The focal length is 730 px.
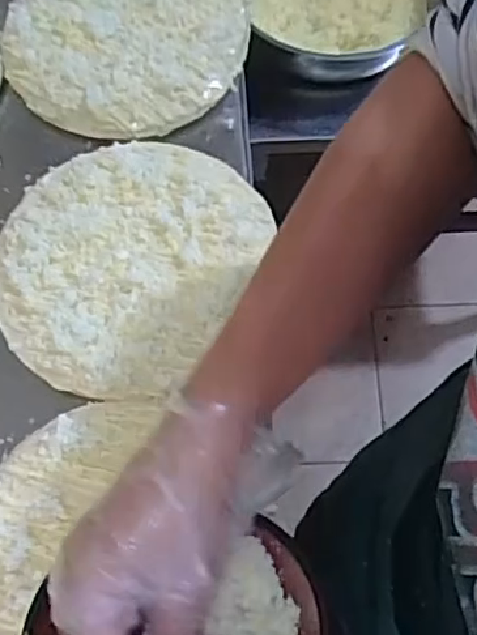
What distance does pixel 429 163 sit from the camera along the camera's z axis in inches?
13.66

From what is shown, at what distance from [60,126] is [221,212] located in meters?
0.165

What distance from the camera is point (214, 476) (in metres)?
0.302

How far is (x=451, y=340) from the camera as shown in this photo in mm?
1381

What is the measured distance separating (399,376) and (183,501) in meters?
1.066

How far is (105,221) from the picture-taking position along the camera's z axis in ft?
1.836

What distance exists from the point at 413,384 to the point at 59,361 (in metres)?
0.916

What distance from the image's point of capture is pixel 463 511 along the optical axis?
276 millimetres

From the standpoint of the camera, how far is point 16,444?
1.629 ft

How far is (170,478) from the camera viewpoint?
299 millimetres

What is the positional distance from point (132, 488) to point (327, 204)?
0.149 meters

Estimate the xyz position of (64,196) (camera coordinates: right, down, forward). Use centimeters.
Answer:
(-13.0, -8.7, 57.0)

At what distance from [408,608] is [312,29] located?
0.746 meters

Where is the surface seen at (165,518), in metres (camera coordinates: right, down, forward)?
(-0.030, 0.084, 0.297)

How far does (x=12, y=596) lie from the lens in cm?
43.5

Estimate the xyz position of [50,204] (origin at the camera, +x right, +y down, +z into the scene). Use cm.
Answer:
(-14.1, -8.1, 56.8)

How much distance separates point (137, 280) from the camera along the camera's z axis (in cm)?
52.9
